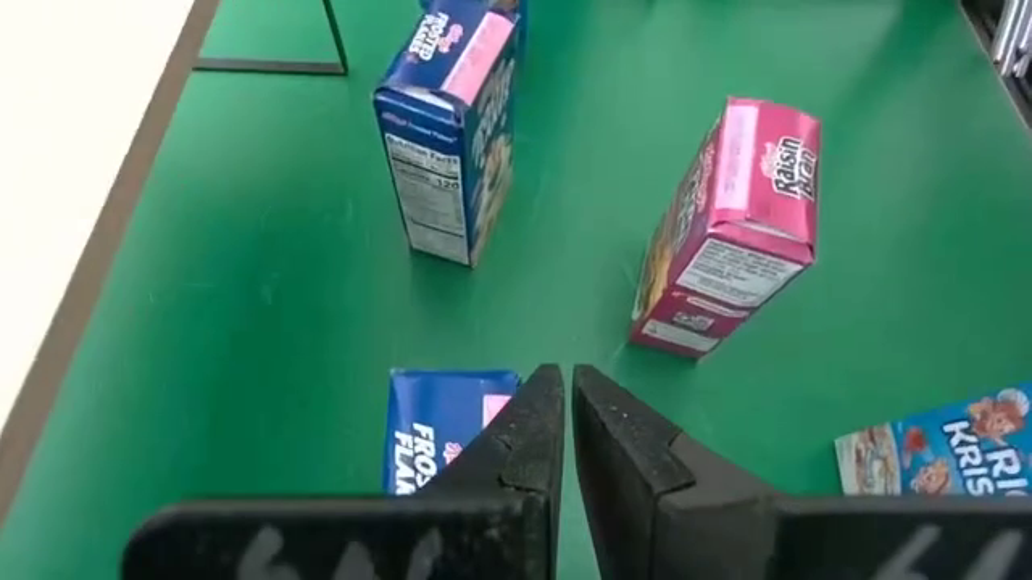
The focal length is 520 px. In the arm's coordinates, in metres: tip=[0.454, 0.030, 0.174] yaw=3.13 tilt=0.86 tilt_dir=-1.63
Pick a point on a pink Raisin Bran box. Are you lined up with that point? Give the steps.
Pink Raisin Bran box: pixel (728, 226)
Where the gripper would land, going straight down: (527, 499)
Offset right in the image ≈ 0.067 m
Offset up in the image ≈ 0.077 m
Image right, in the arm's axes = (cos(yaw), sin(yaw)) = (cos(3.13), sin(3.13)) = (-1.000, 0.012)
Image up, in the arm's axes = (-sin(yaw), cos(yaw)) = (-0.012, -1.000)
Move = offset right * image right + offset up * image up = 0.067 * (-1.000, 0.012) + 0.077 * (-0.012, -1.000) = (-0.068, -0.076) m
Target = tip + move = (0.454, 0.030) + (-0.068, -0.076) = (0.386, -0.046) m
Length of the move = sqrt((-0.068)^2 + (-0.076)^2) = 0.102 m
Lined up (within 0.02 m)? 0.102 >= 0.02, so no
